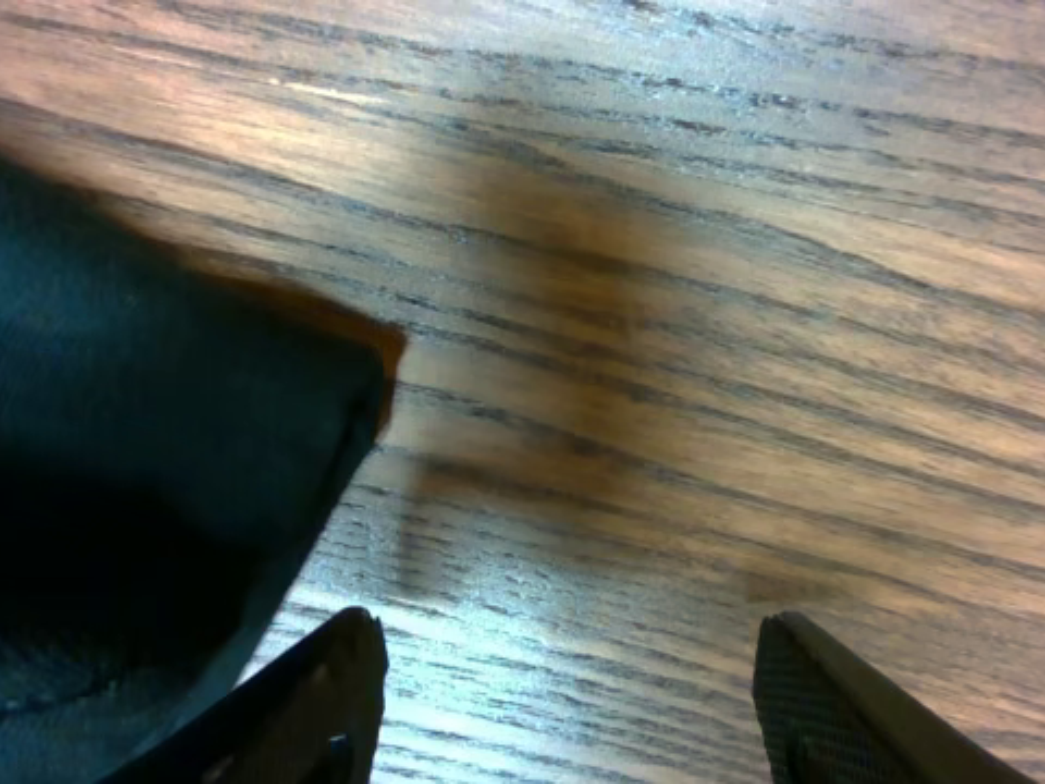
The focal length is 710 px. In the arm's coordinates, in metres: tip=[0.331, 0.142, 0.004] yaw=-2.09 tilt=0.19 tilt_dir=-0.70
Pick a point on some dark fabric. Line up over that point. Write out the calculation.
Dark fabric: pixel (127, 425)
Spot straight below the gripper: (564, 595)
Error right in the image ≈ -0.059 m
Error up in the image ≈ 0.029 m
Image right, in the arm's axes = (cos(yaw), sin(yaw)) = (cos(-2.09), sin(-2.09)) = (-0.496, -0.868)
Image up, in the arm's axes = (-sin(yaw), cos(yaw)) = (0.868, -0.496)
Move = error right · image right + error up · image up = -0.059 · (-0.496, -0.868) + 0.029 · (0.868, -0.496) = (0.054, 0.037) m
Goal = tip + move = (0.331, 0.142) + (0.054, 0.037) = (0.385, 0.179) m
Length of the move = √(0.054² + 0.037²) = 0.065 m
Lined up already (within 0.02 m)? 0.065 ≥ 0.02, so no
